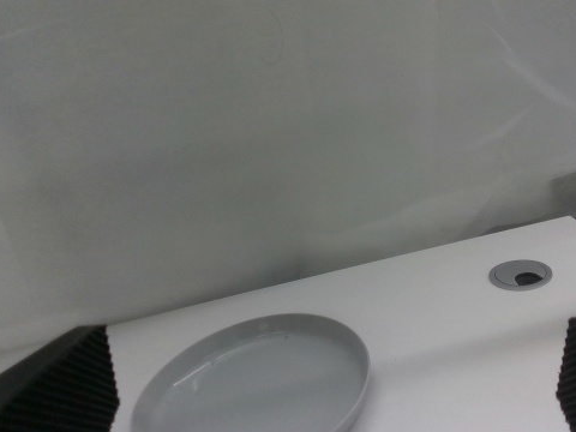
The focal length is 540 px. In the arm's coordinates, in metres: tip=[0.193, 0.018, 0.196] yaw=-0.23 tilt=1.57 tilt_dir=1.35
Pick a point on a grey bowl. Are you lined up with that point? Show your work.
Grey bowl: at (273, 377)
Spot straight below the gripper: below the image
Offset right in the image ≈ -0.080 m
Offset up in the image ≈ 0.276 m
Image right, in the arm's axes = (cos(yaw), sin(yaw)) = (cos(-0.23), sin(-0.23)) = (0.974, -0.228)
Image up, in the arm's axes = (-sin(yaw), cos(yaw)) = (0.228, 0.974)
Move = offset right × image right + offset up × image up = -0.080 × (0.974, -0.228) + 0.276 × (0.228, 0.974) = (-0.015, 0.287) m
New position = tip + move = (0.193, 0.018) + (-0.015, 0.287) = (0.178, 0.305) m
Length of the move = √((-0.015)² + 0.287²) = 0.287 m
Lined up (within 0.02 m)? 0.287 ≥ 0.02, so no
